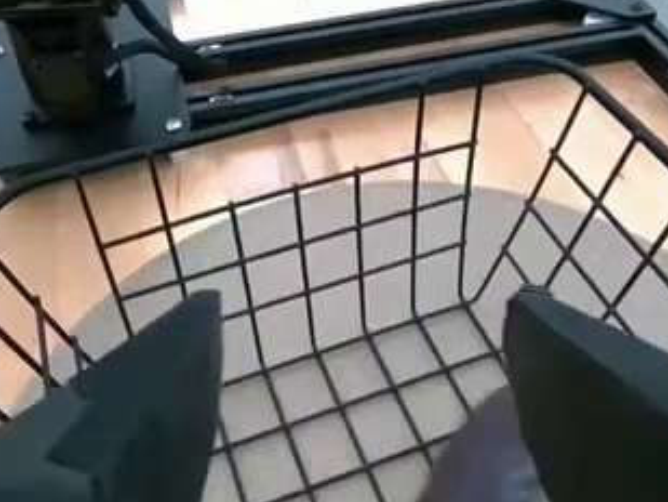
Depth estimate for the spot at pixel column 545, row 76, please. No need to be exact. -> 47 centimetres.
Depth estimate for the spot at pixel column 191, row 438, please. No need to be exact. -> 9 centimetres.
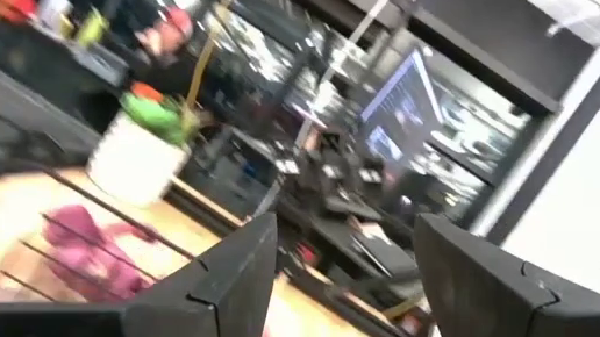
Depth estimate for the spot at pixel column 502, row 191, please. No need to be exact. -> 287 centimetres.
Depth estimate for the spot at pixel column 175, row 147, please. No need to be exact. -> 69 centimetres.
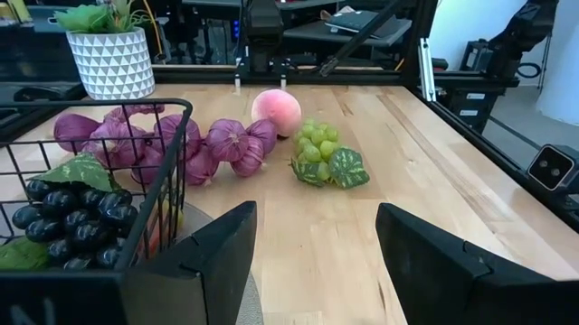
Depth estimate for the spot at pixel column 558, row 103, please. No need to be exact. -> 288 centimetres.
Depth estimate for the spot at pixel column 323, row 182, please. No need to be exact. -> 35 centimetres.
